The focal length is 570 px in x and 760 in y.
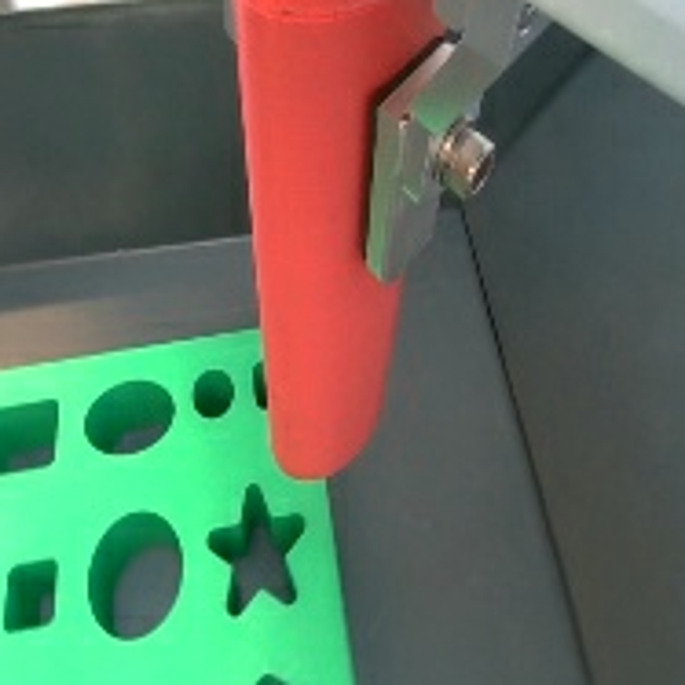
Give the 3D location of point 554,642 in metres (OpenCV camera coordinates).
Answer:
(0.130, 0.138, 0.368)

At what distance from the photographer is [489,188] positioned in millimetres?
478

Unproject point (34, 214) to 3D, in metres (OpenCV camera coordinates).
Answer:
(-0.240, -0.075, 0.427)

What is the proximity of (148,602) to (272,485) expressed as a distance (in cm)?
9.9

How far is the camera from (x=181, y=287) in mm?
450

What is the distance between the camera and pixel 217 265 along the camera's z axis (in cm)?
46.1

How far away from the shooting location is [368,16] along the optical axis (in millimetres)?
108

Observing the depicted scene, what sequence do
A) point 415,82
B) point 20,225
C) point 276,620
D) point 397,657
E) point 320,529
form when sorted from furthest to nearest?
point 20,225, point 397,657, point 320,529, point 276,620, point 415,82

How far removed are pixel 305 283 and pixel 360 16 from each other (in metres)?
0.057

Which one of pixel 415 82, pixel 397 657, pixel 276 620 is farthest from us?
pixel 397 657

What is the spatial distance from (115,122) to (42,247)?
10.6 cm

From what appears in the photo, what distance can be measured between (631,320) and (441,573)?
172 mm

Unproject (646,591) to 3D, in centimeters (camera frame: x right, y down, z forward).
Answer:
(17.3, 10.6, 34.2)

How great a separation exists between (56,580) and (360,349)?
0.237 m

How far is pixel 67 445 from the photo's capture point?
1.124 ft

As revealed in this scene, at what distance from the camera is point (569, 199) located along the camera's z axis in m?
0.421

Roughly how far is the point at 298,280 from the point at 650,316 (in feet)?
0.974

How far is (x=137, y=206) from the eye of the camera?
44.1cm

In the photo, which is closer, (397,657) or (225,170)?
(397,657)

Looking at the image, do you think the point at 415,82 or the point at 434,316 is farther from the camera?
the point at 434,316

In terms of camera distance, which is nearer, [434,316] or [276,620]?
[276,620]

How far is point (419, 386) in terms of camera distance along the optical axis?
0.431 metres

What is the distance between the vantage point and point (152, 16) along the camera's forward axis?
0.372 m
